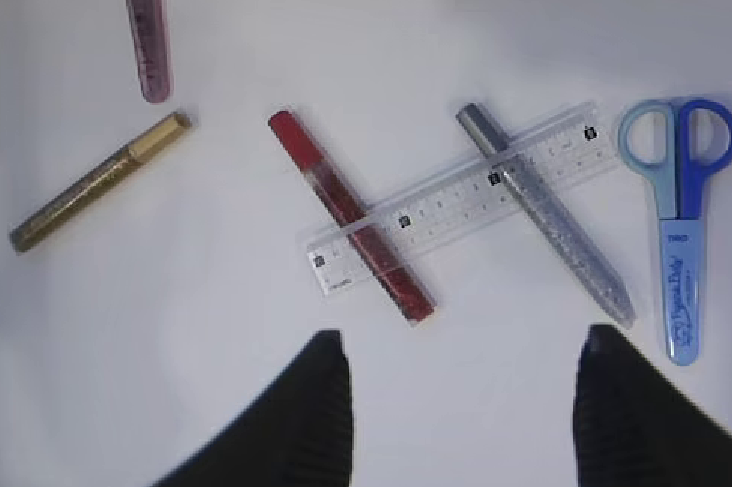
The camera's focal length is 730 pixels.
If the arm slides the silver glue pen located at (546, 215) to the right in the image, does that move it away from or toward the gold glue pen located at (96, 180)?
away from

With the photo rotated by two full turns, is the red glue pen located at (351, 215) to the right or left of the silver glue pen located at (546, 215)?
left

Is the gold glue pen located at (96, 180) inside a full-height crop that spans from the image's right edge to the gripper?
no

